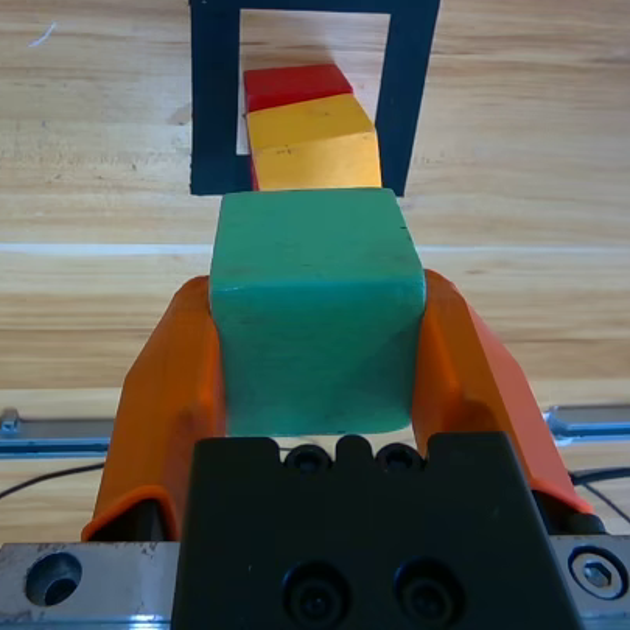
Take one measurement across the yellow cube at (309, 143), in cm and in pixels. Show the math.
Real span ≈ 4.0 cm
Edge pixels: (251, 147), (375, 139)
Span in pixels = √((375 - 251)² + (147 - 139)²) = 124 px
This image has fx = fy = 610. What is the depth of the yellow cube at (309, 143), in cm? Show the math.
Depth = focal length · real span / span in pixels = 610 · 4.0 / 124 = 19.7 cm
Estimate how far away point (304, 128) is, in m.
0.202
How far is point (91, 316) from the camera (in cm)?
31.5
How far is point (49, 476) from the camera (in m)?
0.371
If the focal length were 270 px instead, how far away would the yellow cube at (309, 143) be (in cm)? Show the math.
Depth = focal length · real span / span in pixels = 270 · 4.0 / 124 = 8.7 cm
